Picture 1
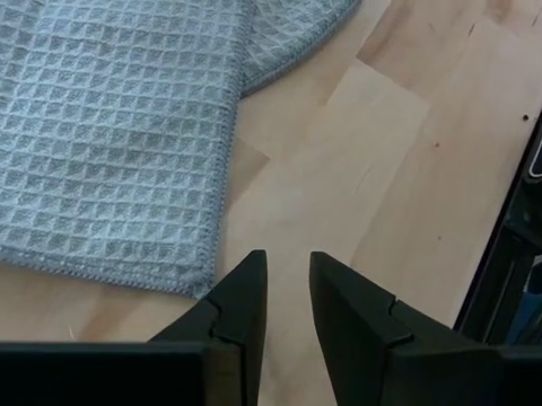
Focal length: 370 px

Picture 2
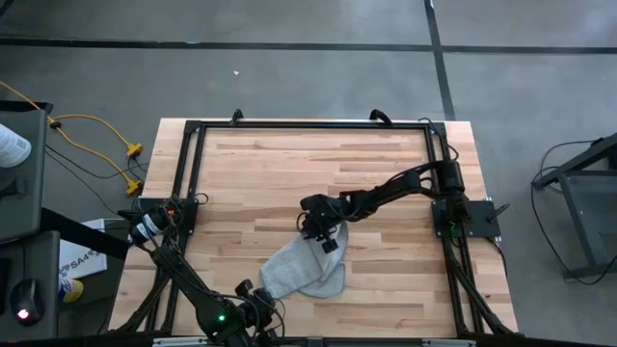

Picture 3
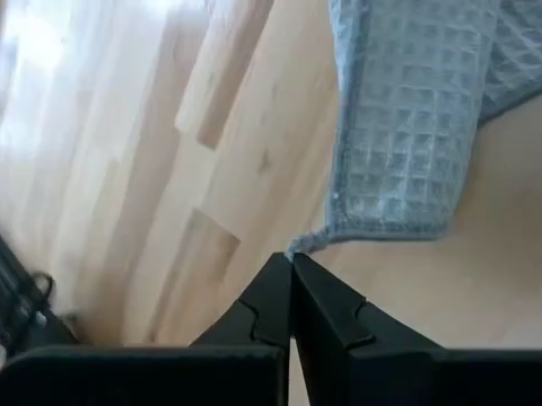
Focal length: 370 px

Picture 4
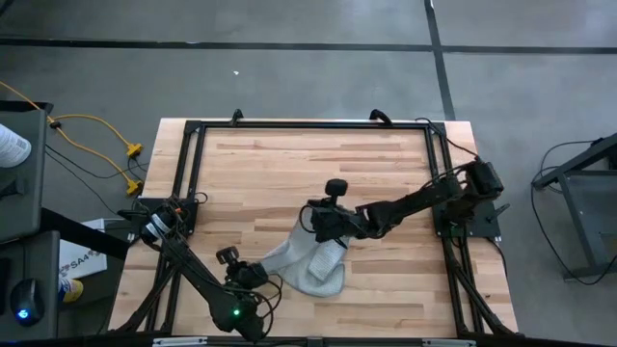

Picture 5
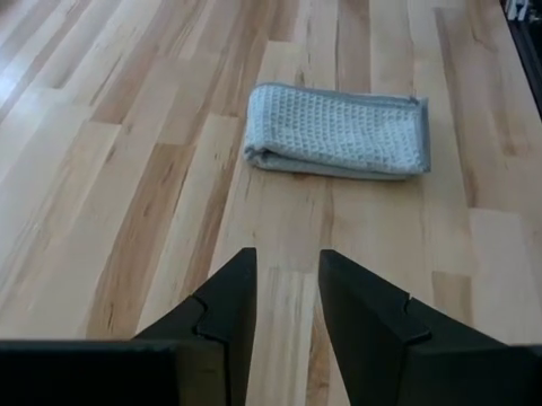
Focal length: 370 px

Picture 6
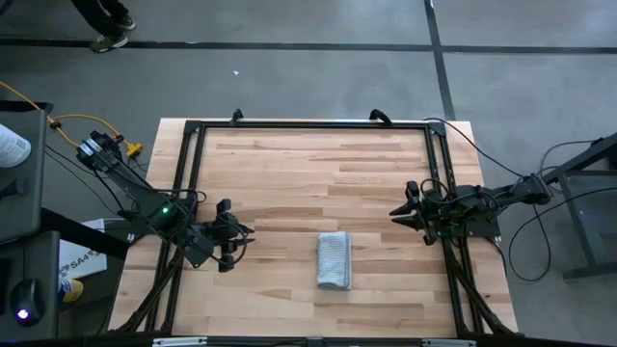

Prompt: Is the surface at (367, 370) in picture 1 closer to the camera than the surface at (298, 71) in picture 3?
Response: yes

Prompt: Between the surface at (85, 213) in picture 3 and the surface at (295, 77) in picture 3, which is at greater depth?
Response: surface at (85, 213) in picture 3

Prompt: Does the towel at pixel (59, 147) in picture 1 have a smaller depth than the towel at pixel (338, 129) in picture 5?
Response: yes

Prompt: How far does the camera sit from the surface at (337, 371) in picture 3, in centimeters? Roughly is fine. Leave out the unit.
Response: 6

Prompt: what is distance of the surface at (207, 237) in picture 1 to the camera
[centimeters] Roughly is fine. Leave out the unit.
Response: 14

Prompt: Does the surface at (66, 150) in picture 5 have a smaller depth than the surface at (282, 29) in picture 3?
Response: no

